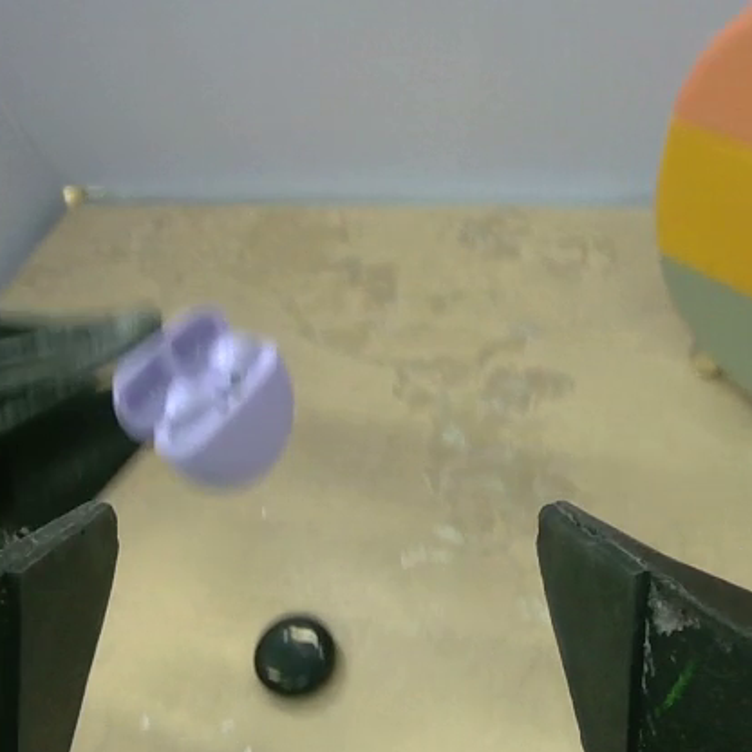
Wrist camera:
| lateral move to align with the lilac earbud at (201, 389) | Left 0.04m |
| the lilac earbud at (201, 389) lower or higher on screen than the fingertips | Higher |
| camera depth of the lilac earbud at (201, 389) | 0.21m |
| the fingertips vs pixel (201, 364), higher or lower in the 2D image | Lower |
